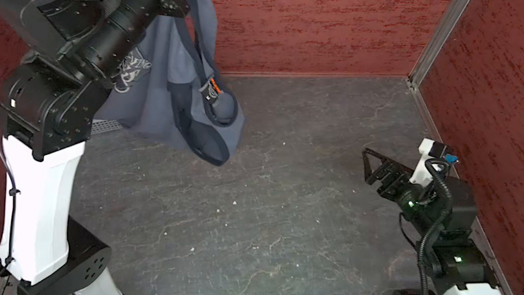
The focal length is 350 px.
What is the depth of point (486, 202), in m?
0.939
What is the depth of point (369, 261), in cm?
84.7
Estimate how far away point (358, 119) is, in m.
1.135
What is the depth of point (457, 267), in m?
0.540
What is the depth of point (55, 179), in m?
0.360
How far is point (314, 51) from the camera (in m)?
1.196
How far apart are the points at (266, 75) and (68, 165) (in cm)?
95.9
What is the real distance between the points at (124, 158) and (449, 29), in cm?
106.5
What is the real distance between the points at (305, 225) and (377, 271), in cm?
18.9
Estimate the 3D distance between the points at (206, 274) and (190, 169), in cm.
28.7
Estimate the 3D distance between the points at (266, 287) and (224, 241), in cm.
14.4
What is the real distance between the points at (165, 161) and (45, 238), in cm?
62.8
